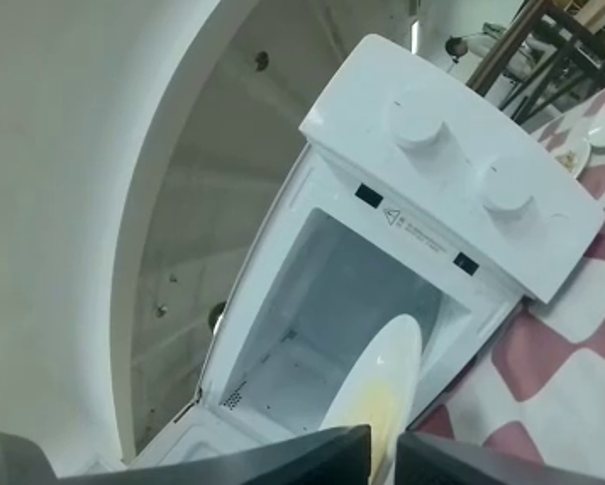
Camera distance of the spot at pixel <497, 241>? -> Approximately 14.5 cm.
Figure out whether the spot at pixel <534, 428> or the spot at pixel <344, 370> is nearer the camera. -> The spot at pixel <534, 428>.
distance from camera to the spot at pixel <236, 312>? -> Approximately 26.3 cm.
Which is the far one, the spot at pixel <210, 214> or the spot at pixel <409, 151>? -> The spot at pixel <210, 214>.
